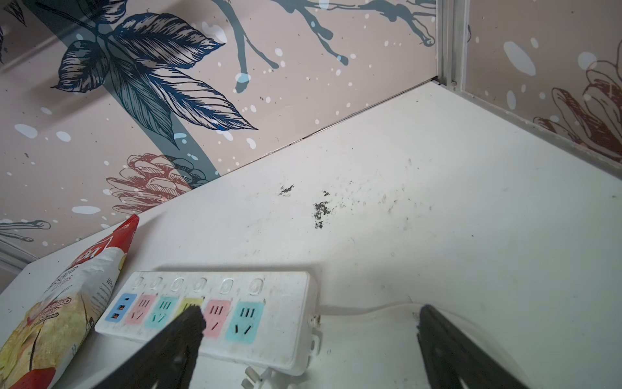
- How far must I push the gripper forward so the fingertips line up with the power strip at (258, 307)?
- 8.6 cm
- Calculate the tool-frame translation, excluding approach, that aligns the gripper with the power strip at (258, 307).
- 5.0 cm left / 10.9 cm down
